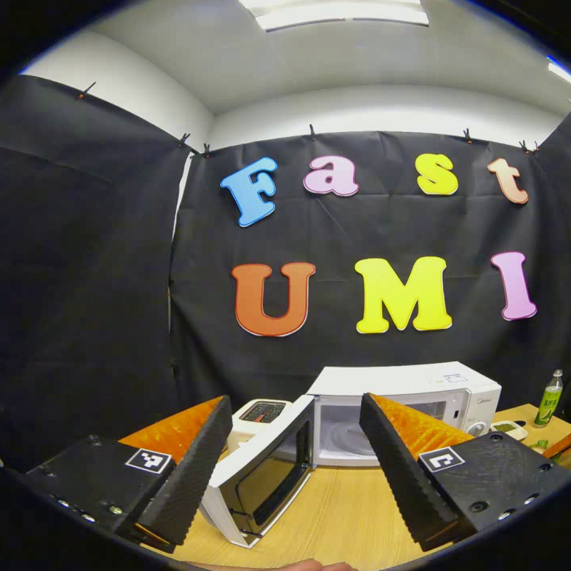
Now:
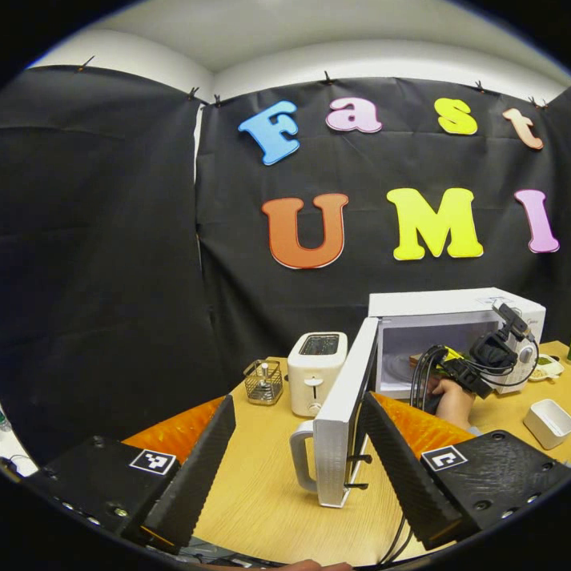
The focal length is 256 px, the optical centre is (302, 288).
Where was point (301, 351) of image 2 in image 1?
[243, 416]
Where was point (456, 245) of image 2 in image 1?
[422, 318]
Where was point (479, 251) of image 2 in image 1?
[447, 323]
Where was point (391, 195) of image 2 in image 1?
[359, 266]
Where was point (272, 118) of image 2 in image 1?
[253, 176]
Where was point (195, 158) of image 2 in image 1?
[176, 211]
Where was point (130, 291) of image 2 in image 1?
[100, 336]
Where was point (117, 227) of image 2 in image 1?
[94, 273]
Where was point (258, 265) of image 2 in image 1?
[223, 328]
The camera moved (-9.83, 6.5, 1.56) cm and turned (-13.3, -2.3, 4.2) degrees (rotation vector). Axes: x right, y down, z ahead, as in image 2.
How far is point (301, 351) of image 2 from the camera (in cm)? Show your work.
Match in image 1: (243, 416)
Lens distortion: too large to triangulate
Estimated depth ≈ 55.5 cm
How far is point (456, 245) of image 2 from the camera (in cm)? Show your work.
Match in image 1: (422, 318)
Lens distortion: too large to triangulate
Estimated depth ≈ 80.9 cm
